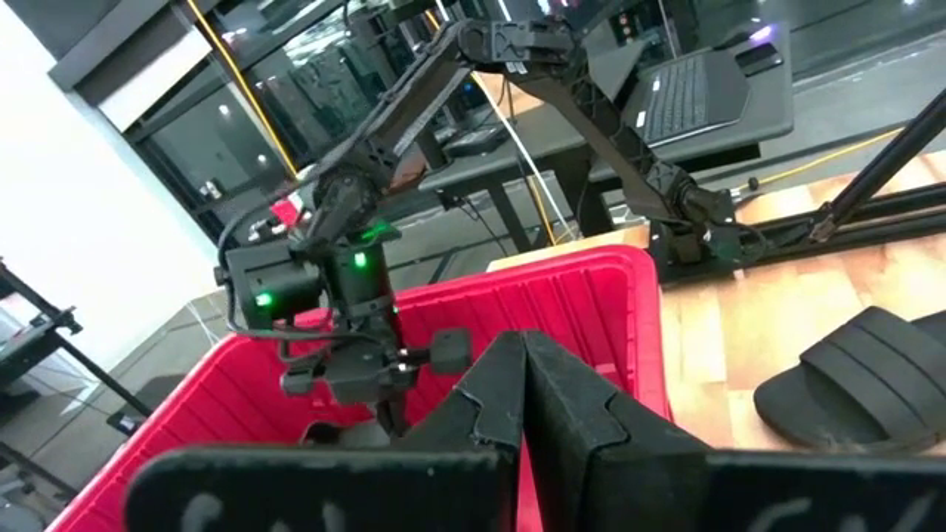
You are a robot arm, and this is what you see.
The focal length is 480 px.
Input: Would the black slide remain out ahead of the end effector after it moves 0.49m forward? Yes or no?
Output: No
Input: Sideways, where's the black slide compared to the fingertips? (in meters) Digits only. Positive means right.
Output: +0.307
